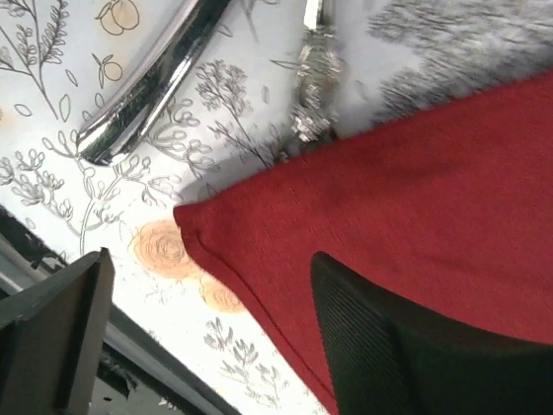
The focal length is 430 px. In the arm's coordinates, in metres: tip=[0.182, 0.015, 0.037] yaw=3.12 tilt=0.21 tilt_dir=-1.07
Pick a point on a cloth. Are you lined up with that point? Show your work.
Cloth: at (464, 203)
Going straight down, the gripper lands at: (217, 202)
Offset right in the image ~ 0.097 m
Offset up in the image ~ 0.005 m
Image right, in the arm's axes = (cos(yaw), sin(yaw)) = (cos(3.12), sin(3.12)) = (-1.000, 0.022)
Image up, in the arm's axes = (-sin(yaw), cos(yaw)) = (-0.022, -1.000)
Move = offset right * image right + offset up * image up = 0.097 * (-1.000, 0.022) + 0.005 * (-0.022, -1.000) = (-0.097, -0.003) m
New position = tip + move = (0.182, 0.015) + (-0.097, -0.003) = (0.085, 0.012) m
Length of the move = sqrt((-0.097)**2 + (-0.003)**2) = 0.097 m
Lined up (within 0.02 m)? 0.097 >= 0.02, so no
